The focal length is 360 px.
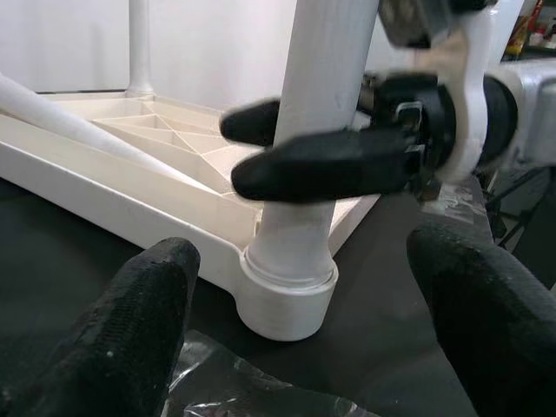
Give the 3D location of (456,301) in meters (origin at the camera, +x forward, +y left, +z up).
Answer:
(0.075, -0.037, -0.020)

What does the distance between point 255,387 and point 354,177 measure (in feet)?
0.35

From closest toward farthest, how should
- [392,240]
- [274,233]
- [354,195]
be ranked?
[354,195], [274,233], [392,240]

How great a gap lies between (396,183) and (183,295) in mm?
95

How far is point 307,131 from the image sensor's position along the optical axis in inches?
6.10

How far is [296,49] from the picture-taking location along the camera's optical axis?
0.15m

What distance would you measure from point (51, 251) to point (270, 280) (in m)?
0.15

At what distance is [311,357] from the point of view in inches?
7.31

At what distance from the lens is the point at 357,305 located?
234 mm

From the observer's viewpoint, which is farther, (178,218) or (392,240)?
(392,240)

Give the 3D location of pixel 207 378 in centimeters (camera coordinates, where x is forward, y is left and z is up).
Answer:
(16.3, 3.5, -7.8)

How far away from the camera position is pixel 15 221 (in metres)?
0.25

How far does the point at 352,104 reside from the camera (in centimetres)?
15.4

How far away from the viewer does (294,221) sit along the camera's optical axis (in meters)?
0.17

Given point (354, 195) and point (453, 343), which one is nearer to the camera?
point (453, 343)

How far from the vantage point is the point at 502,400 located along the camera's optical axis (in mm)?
63

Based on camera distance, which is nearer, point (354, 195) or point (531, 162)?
point (354, 195)

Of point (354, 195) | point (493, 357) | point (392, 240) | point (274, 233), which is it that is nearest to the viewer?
point (493, 357)

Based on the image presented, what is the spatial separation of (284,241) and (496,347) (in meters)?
0.12

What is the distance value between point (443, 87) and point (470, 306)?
0.11m

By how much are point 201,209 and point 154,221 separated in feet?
0.10

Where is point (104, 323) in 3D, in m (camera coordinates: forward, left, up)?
(0.061, 0.031, -0.020)

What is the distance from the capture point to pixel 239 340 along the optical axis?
18.8 cm
